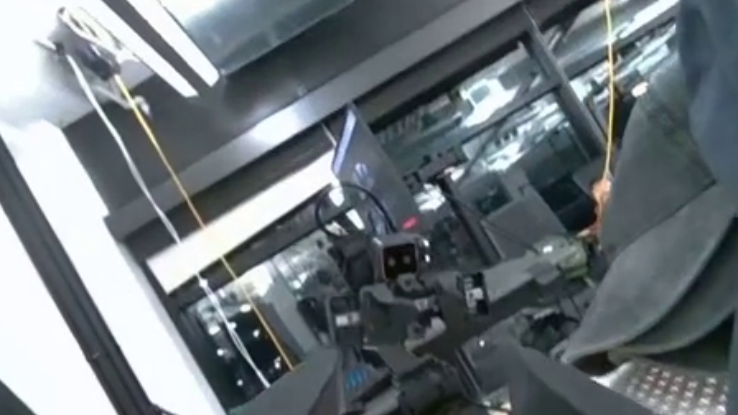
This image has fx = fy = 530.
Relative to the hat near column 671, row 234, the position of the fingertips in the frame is lower.
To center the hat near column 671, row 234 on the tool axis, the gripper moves 0.15 m right and 0.03 m down.
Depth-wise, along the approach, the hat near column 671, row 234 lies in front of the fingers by 0.20 m.
